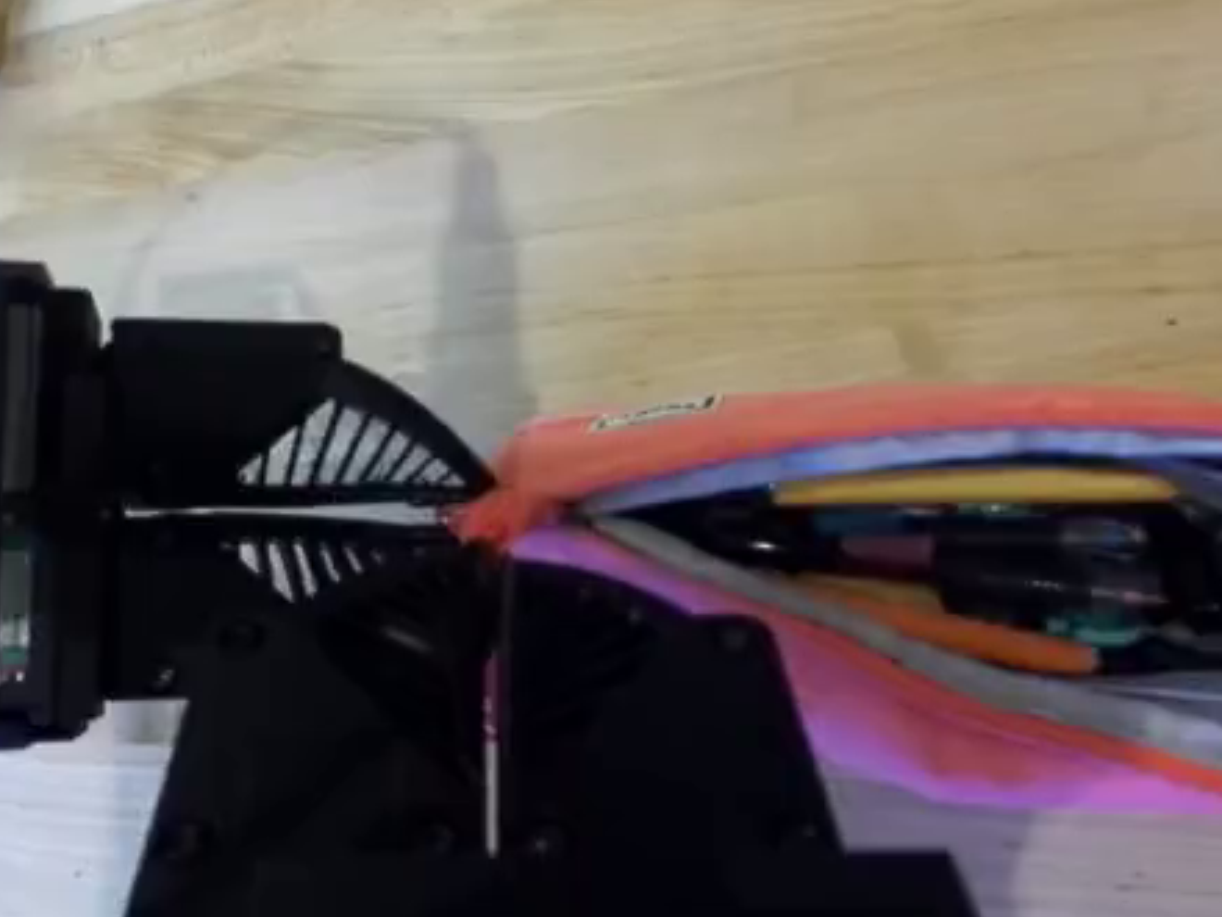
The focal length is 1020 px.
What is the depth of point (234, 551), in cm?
22.8
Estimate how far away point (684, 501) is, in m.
0.251
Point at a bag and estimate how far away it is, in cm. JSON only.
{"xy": [978, 732], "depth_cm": 22.4}
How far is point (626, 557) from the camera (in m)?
0.235
